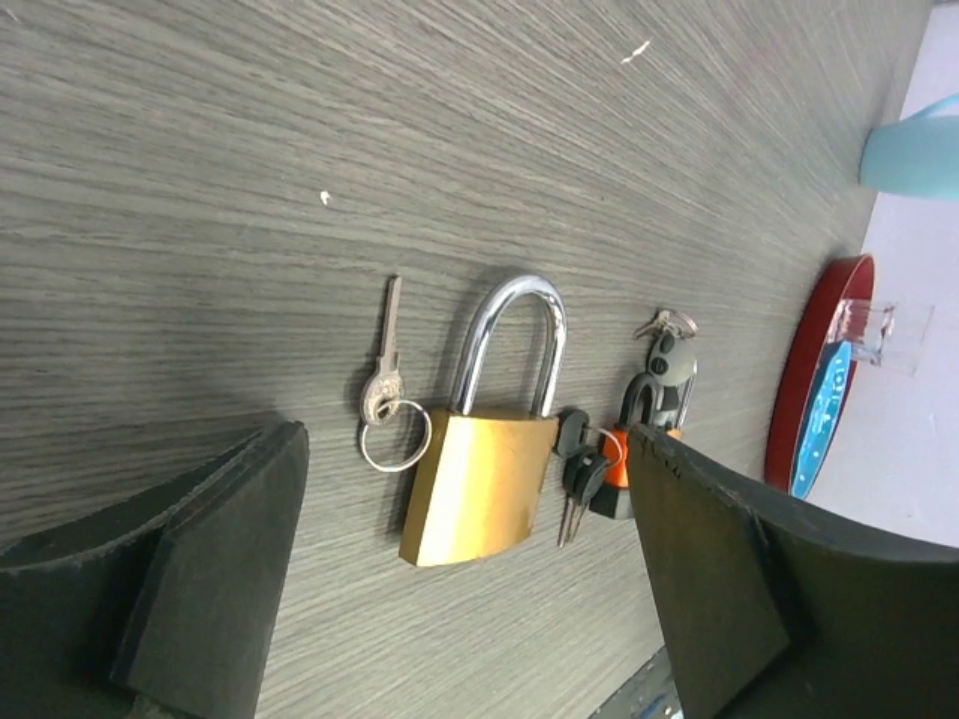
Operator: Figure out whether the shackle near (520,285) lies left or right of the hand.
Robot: right
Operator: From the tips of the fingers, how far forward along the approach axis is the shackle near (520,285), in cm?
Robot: 6.2 cm
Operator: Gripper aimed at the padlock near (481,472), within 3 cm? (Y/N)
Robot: N
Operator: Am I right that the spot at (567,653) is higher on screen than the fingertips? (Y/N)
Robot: N
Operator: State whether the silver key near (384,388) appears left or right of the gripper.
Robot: left
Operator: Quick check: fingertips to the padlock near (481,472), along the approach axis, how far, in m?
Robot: 0.015 m
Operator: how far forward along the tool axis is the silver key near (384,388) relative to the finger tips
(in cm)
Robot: 2.3 cm
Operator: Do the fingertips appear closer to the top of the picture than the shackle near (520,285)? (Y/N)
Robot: N
